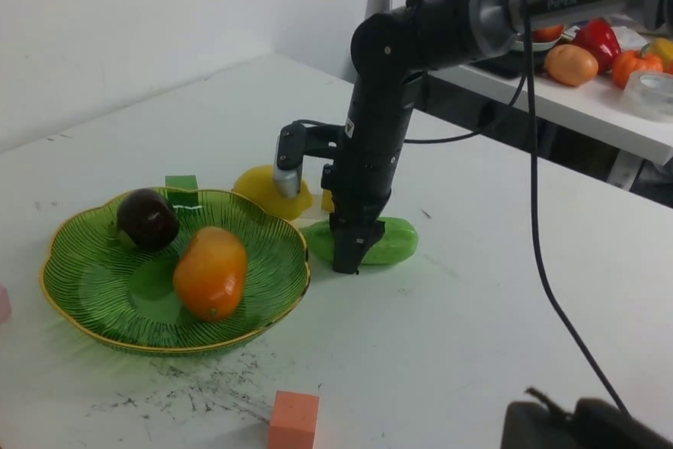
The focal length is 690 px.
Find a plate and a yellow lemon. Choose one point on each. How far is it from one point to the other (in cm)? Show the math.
Plate: pixel (106, 281), depth ≈ 64.8 cm
Yellow lemon: pixel (255, 184), depth ≈ 72.6 cm
Difference in the image plane ≈ 16.9 cm
Depth difference = 72.6 − 64.8 = 7.8 cm
Total distance = √(difference in the image plane² + depth difference²) = √(16.9² + 7.8²) = 18.6 cm
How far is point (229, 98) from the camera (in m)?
0.997
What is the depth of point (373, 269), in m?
0.711
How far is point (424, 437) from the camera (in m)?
0.551
